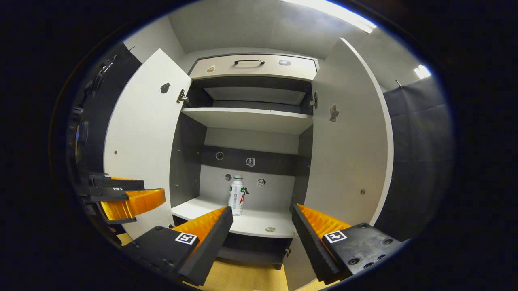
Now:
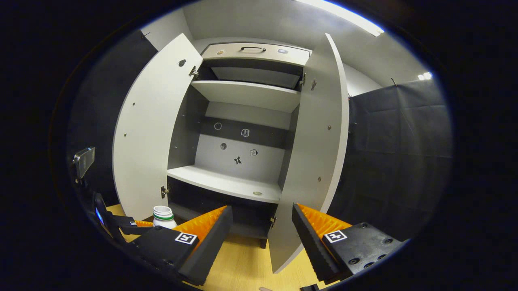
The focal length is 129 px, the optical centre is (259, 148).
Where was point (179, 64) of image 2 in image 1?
[162, 90]
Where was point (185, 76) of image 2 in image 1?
[172, 103]
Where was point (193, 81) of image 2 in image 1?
[184, 108]
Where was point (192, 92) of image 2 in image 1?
[185, 120]
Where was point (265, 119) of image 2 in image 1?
[271, 144]
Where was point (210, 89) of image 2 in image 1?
[204, 115]
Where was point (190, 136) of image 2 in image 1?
[190, 168]
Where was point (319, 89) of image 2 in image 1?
[344, 123]
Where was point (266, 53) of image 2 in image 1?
[265, 67]
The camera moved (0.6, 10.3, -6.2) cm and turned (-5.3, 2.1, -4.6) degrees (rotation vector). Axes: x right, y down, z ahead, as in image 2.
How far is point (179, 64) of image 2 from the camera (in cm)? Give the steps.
In image 1: (162, 90)
Lens distortion: too large to triangulate
Depth ≈ 30.2 cm
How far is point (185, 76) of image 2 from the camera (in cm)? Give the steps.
In image 1: (172, 103)
Lens distortion: too large to triangulate
Depth ≈ 36.7 cm
